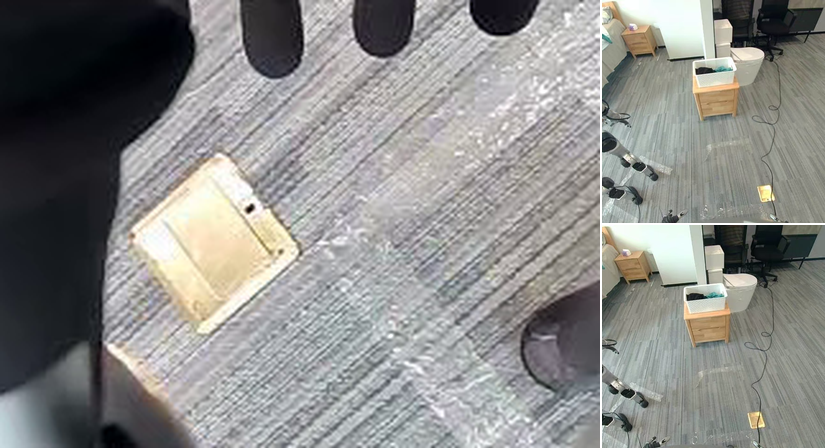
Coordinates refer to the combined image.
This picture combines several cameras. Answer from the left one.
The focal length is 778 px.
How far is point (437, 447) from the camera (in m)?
0.562
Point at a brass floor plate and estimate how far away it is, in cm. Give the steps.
Position in the image: (215, 243)
Opposite edges: (171, 194), (254, 297)
Size in pixels = √((254 − 171)² + (297 − 194)²) = 132 px
True size ≈ 10.6 cm
Depth = focal length × true size / size in pixels = 778 × 10.6 / 132 = 62.5 cm
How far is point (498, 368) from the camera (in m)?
0.556
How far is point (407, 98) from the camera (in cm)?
59.3
